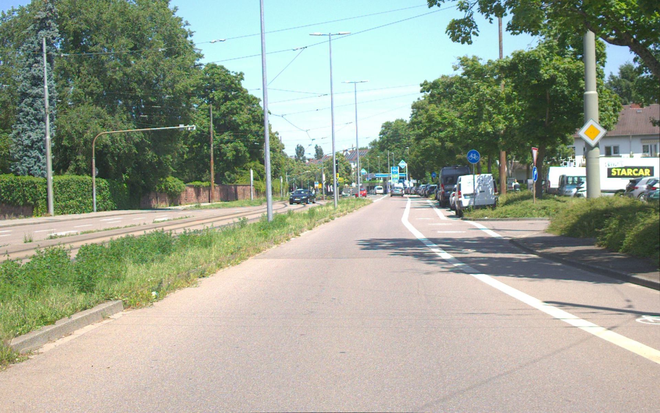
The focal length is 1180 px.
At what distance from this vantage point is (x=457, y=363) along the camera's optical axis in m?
10.2

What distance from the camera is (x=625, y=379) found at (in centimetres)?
923

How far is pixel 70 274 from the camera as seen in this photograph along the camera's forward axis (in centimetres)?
1531

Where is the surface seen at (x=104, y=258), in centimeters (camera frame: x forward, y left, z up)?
(1763, 335, -84)

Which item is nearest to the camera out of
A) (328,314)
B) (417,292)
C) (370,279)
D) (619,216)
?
(328,314)

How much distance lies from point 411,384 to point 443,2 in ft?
61.3

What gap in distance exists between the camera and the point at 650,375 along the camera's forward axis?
30.8 ft

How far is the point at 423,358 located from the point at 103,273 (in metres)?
5.51

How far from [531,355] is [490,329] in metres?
1.93

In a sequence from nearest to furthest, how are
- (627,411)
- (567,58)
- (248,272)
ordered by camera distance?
(627,411)
(248,272)
(567,58)

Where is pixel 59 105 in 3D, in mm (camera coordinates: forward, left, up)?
(70195, 15968, 5701)

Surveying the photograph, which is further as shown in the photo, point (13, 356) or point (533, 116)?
point (533, 116)

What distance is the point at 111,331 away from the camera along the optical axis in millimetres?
12108

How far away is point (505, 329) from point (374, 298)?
337 centimetres

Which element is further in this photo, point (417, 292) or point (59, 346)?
point (417, 292)

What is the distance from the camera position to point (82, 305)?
1349 centimetres

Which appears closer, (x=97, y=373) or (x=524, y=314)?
(x=97, y=373)

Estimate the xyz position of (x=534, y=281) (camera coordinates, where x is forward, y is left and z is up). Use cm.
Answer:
(1785, -313, -119)

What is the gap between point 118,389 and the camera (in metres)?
8.87

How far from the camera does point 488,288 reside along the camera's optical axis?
1669 centimetres

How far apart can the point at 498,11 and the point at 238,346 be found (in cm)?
1797

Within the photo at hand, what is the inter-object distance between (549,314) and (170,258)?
8.67 m

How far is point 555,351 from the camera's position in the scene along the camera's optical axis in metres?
10.8
